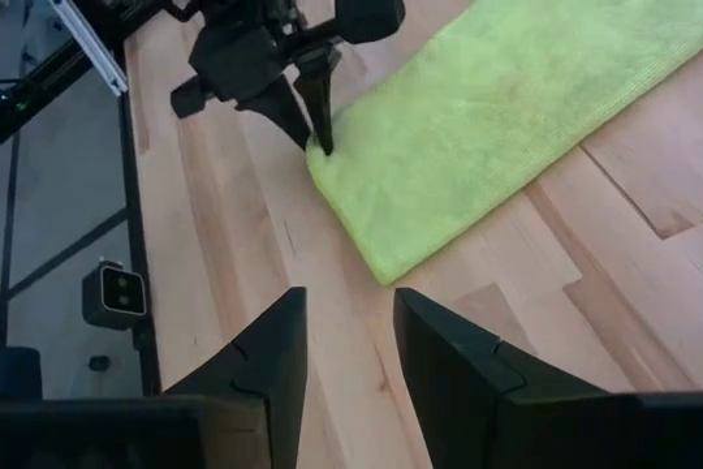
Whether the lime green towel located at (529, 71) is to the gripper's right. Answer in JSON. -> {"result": true}
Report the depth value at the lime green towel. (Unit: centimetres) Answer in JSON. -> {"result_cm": 30.2}
